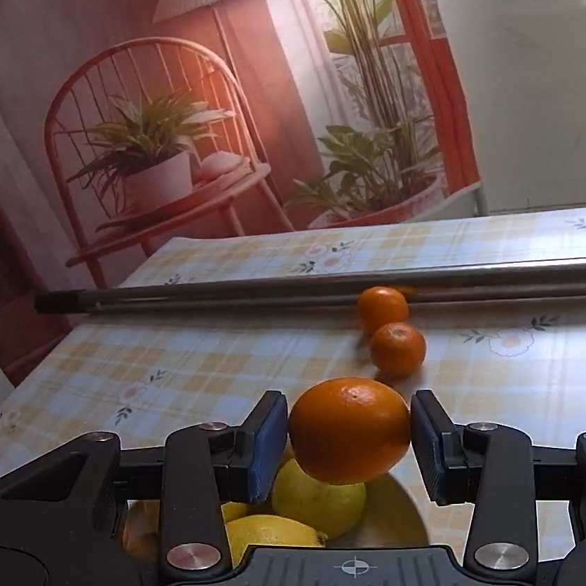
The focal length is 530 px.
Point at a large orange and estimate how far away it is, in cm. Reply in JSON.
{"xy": [347, 427], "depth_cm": 13.4}
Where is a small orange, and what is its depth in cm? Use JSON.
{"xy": [378, 304], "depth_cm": 38.9}
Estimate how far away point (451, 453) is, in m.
0.104
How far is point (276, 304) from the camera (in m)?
0.470
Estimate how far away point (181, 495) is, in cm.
7.4
